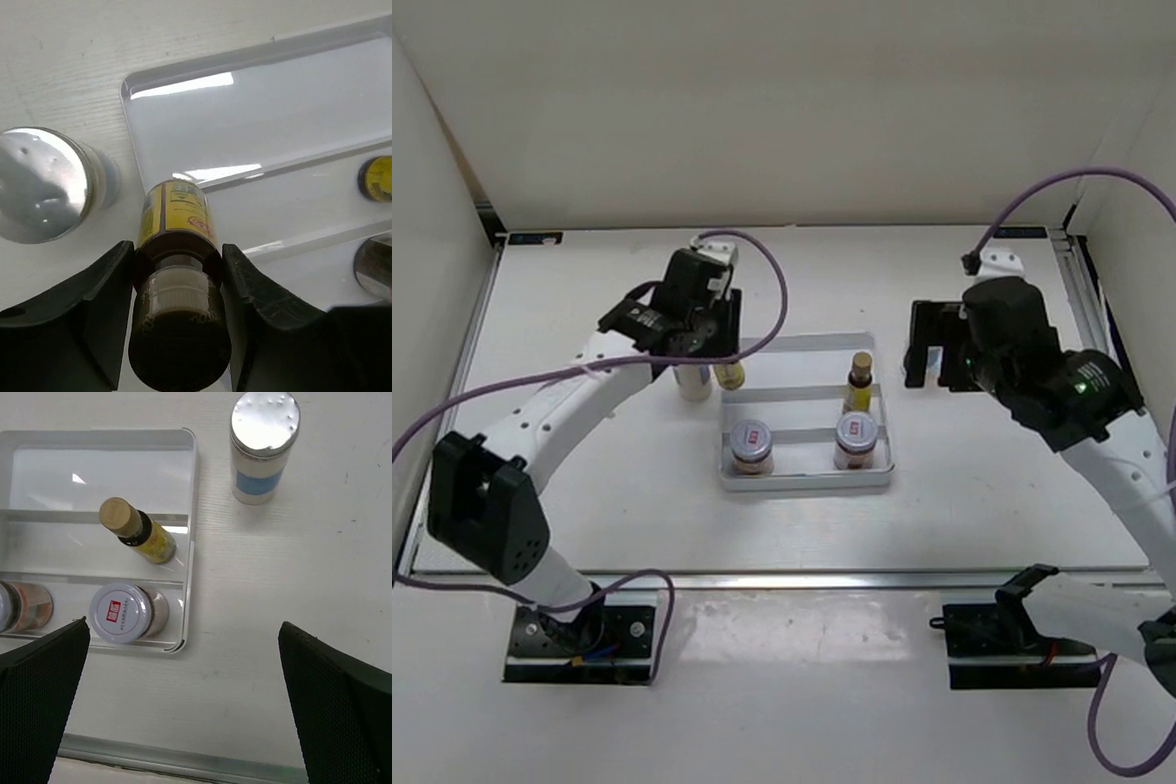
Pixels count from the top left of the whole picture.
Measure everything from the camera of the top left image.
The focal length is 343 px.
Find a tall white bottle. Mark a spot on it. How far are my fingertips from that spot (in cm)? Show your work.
Where the fingertips would meet: pixel (177, 251), depth ≈ 14.9 cm
Tall white bottle: pixel (31, 183), depth ≈ 16.2 cm
Forward = object depth − fingertip depth = 16.2 − 14.9 = 1.3 cm
Right of the fingertips ≈ -7.0 cm
Down from the fingertips ≈ -3.1 cm
Distance = √(forward² + right² + down²) = √(1.3² + (-7.0)² + (-3.1)²) = 7.8 cm
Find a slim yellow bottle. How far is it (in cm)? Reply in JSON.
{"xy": [174, 213], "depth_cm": 15.0}
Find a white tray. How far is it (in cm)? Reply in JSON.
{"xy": [284, 131], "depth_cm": 32.0}
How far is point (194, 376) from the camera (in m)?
0.096
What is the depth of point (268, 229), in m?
0.328
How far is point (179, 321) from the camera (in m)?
0.092
